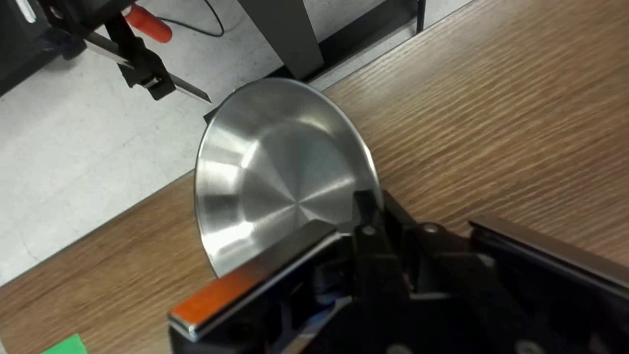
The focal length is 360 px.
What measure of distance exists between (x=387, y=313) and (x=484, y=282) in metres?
0.030

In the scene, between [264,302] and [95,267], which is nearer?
[264,302]

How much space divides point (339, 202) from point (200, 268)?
0.122 m

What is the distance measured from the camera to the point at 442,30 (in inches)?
9.10

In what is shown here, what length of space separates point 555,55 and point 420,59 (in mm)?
80

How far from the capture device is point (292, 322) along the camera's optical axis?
0.346ft

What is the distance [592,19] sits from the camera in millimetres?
219

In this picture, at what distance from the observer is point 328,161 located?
0.200 m

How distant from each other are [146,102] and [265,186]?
943mm

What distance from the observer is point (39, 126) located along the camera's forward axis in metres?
1.058

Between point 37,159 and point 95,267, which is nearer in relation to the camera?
point 95,267

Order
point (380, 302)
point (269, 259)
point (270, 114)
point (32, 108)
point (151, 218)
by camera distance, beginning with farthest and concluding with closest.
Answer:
point (32, 108) > point (151, 218) > point (270, 114) > point (269, 259) > point (380, 302)

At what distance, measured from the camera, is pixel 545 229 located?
0.229 metres

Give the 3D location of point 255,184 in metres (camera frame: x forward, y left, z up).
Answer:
(0.220, 0.037, -0.003)

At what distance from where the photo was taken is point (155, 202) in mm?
257

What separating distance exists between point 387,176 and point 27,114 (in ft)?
4.029

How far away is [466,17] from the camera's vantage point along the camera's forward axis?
229 millimetres

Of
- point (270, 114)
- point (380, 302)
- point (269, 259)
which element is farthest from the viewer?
point (270, 114)

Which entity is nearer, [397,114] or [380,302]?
[380,302]

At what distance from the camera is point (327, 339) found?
0.085 meters

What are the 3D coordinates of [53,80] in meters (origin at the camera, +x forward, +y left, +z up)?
(1.039, 0.756, 0.283)

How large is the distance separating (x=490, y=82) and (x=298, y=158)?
132 millimetres

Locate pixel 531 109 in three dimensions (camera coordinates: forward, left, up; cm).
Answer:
(22.6, -13.5, 4.3)
